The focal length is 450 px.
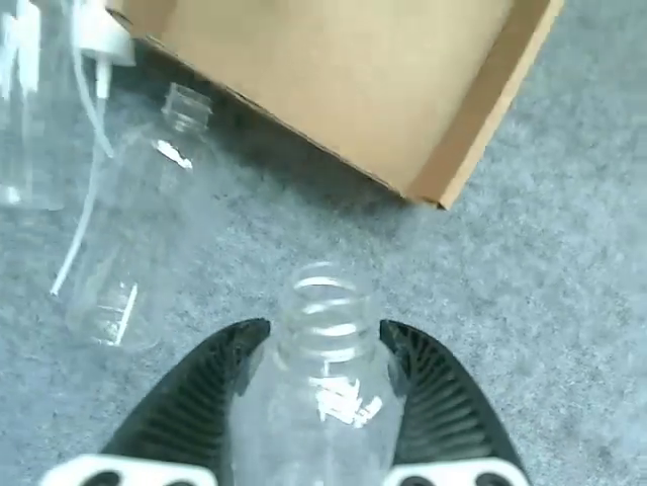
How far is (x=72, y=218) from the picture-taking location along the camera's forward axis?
217 millimetres

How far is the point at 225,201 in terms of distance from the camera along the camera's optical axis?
223 millimetres

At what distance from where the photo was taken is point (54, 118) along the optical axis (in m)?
0.210

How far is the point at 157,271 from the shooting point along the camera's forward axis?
22.4 cm

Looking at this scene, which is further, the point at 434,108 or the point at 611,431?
the point at 611,431

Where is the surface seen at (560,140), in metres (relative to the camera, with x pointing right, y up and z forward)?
(0.115, 0.053, 0.234)

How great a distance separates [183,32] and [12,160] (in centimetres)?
9.9

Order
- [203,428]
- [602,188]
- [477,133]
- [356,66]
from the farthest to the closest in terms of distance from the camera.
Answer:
1. [602,188]
2. [356,66]
3. [477,133]
4. [203,428]

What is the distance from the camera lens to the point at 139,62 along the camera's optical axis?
21.1 centimetres

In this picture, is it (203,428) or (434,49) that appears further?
(434,49)

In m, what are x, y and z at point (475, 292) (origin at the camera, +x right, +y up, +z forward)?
(0.074, -0.026, 0.241)

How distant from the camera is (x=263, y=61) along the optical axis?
0.214 m

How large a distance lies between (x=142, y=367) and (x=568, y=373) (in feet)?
0.745

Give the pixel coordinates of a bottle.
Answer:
[325, 399]

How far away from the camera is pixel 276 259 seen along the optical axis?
0.229 m

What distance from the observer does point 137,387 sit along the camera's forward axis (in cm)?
23.0

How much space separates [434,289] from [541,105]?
0.351 ft

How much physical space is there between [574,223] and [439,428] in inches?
7.71
